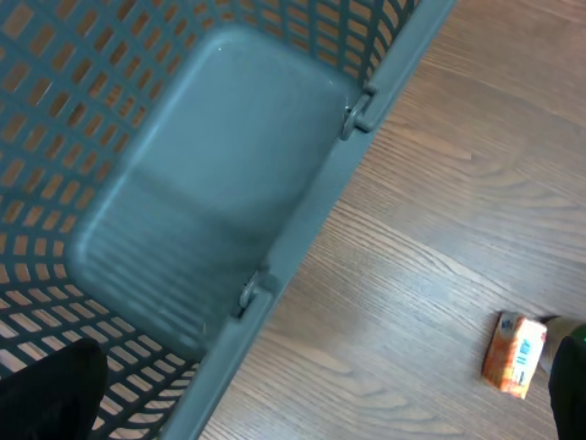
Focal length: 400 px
I'm wondering how far the point at x=418, y=185 is from the point at x=349, y=306. (in cm)
About 16.1 cm, straight-line.
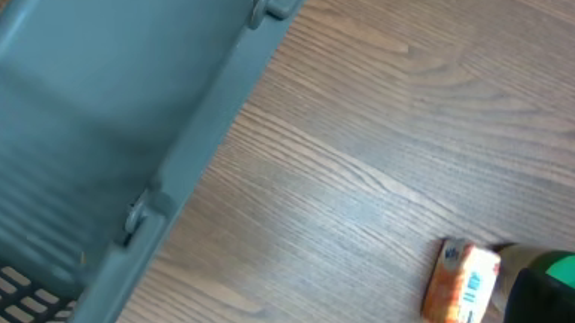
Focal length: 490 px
I'm wondering how far the point at x=121, y=94 is from the point at x=332, y=69. (in cm)
About 20.4 cm, straight-line.
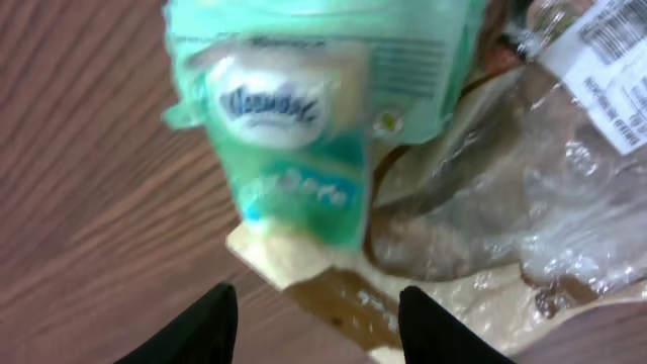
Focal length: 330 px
I'm wondering how far the point at x=52, y=24 is from the point at x=370, y=29. (in cm)
About 15.5 cm, straight-line.
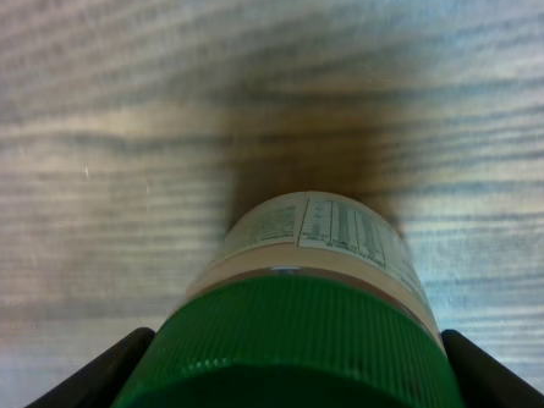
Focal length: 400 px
I'm wondering how far the point at x=378, y=281 is from the point at x=157, y=82. (in cm)
About 9.5 cm, straight-line.
